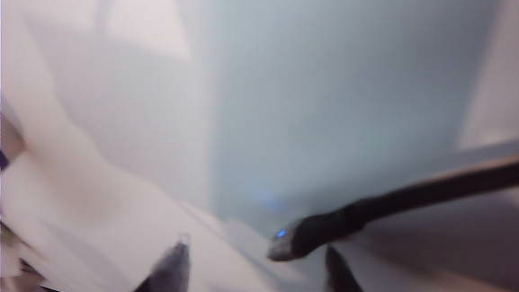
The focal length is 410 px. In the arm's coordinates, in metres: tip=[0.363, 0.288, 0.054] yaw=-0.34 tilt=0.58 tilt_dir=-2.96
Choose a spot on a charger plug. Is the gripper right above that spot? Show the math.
Charger plug: at (300, 234)
Where the gripper would land: (296, 186)
Offset right in the picture ≈ 0.006 m
Offset up in the picture ≈ -0.007 m
Picture right, in the arm's axes = (cos(yaw), sin(yaw)) = (cos(-0.34), sin(-0.34)) = (0.943, -0.333)
Picture up, in the arm's axes = (-sin(yaw), cos(yaw)) = (0.333, 0.943)
Move = offset right * picture right + offset up * picture up = 0.006 * (0.943, -0.333) + (-0.007) * (0.333, 0.943) = (0.003, -0.009) m
Goal = tip + move = (0.363, 0.288) + (0.003, -0.009) = (0.366, 0.279) m
Distance to move = sqrt(0.003^2 + (-0.009)^2) = 0.009 m
Lined up (within 0.02 m)? 0.009 < 0.02, so yes
